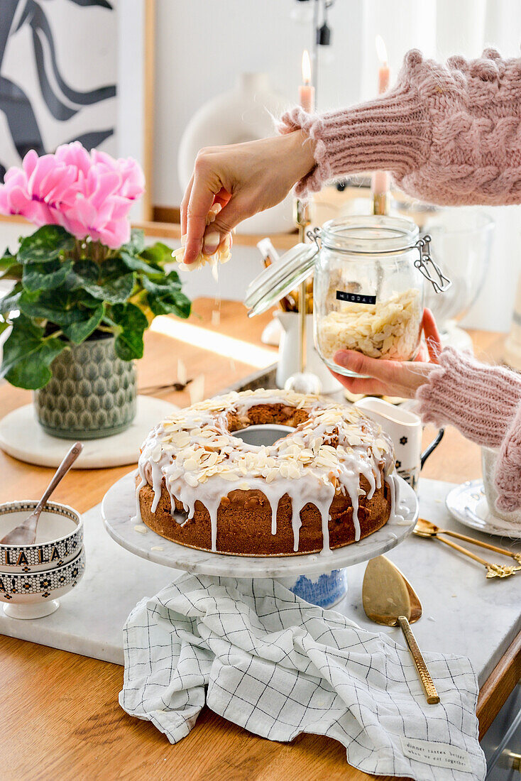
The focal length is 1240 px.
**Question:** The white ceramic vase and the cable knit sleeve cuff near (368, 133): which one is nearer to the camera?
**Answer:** the cable knit sleeve cuff

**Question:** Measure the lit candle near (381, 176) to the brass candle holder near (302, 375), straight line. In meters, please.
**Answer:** 0.26 m

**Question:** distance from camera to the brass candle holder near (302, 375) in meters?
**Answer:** 1.52 m

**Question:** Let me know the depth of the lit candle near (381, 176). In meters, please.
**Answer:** 1.47 m

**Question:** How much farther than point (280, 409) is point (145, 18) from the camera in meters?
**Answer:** 1.12 m

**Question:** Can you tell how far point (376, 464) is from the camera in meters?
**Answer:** 1.16 m

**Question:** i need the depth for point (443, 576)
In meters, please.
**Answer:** 1.22 m

